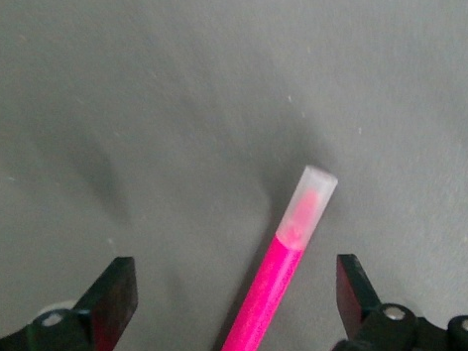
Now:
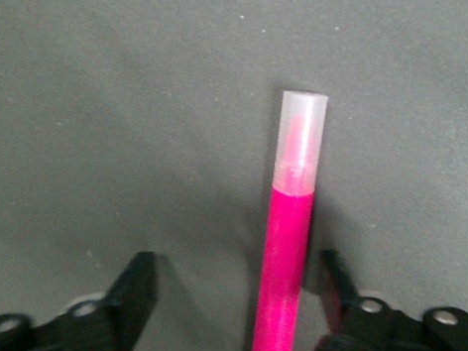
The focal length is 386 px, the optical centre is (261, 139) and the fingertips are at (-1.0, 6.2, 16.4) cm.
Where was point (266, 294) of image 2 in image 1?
[246, 315]
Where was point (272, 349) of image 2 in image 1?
out of view
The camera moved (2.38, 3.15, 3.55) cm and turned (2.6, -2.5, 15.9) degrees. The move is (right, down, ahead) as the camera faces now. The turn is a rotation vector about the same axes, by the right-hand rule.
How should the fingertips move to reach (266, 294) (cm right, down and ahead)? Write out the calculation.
In image 1: (246, 315)
Lens distortion: small
Without the rotation = (246, 315) rotated by (-2.6, 2.5, -15.9) degrees = (315, 332)
Parallax in x = 315 − 266 = 49 px
Pixels from centre = 315 − 261 = 54 px
Depth = (focal length × move right − pixels from centre × move ahead) / parallax = (386 × 2.38 − 54 × 3.55) / 49 = (918.68 − 191.7) / 49 = 726.98 / 49 = 14.8 cm
Right of the camera = (x − centre x) × depth / focal length = (266 − 261) × 14.8 / 386 = 0.2 cm
Down from the camera = (y − centre y) × depth / focal length = (294 − 139) × 14.8 / 386 = 5.9 cm
From the fingertips = (right, down, depth) − fingertips = (0.2, 5.9, 14.8) − (-1.0, 6.2, 16.4) = (1.2, -0.3, -1.6) cm
Between the fingers? yes
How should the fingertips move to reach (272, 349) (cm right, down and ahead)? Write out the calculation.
In image 1: out of view, so can't triangulate
Depth by eye ≈ 14.8 cm
Right of the camera = (x − centre x) × depth / focal length = (272 − 261) × 14.8 / 386 = 0.4 cm
Down from the camera = (y − centre y) × depth / focal length = (349 − 139) × 14.8 / 386 = 8.1 cm
From the fingertips = (right, down, depth) − fingertips = (0.4, 8.1, 14.8) − (-1.0, 6.2, 16.4) = (1.4, 1.9, -1.6) cm
Between the fingers? no
